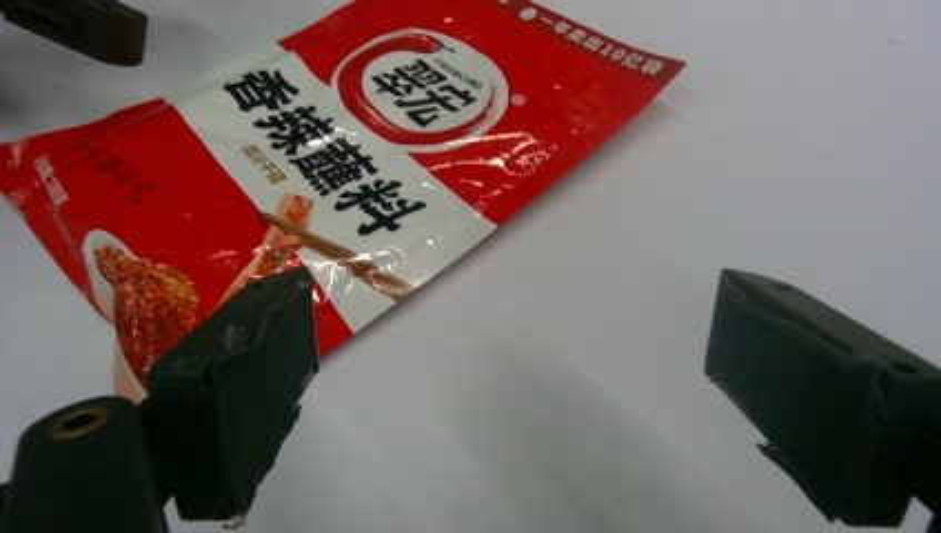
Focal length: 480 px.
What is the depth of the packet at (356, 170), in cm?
17.5
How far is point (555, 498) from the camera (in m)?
0.123
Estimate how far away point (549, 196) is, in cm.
17.5
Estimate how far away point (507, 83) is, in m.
0.197
